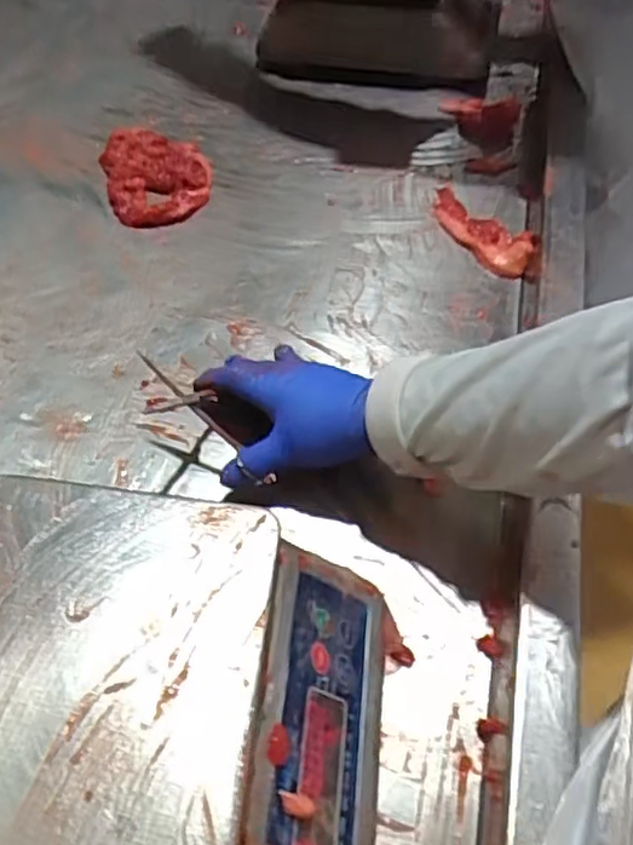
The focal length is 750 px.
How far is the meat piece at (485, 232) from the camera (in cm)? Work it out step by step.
Opposite edges: (432, 207), (535, 264)
Physical size ≈ 11.4 cm
Size in the image = √((535 - 432)² + (264 - 207)²) = 118 px
Distance from the camera = focal length × physical size / size in the image = 750 × 11.4 / 118 = 72.5 cm
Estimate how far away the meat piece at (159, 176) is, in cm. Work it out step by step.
Opposite edges: (102, 169), (212, 170)
Physical size ≈ 11.7 cm
Size in the image = √((212 - 102)² + (170 - 169)²) = 110 px
Distance from the camera = focal length × physical size / size in the image = 750 × 11.7 / 110 = 79.8 cm
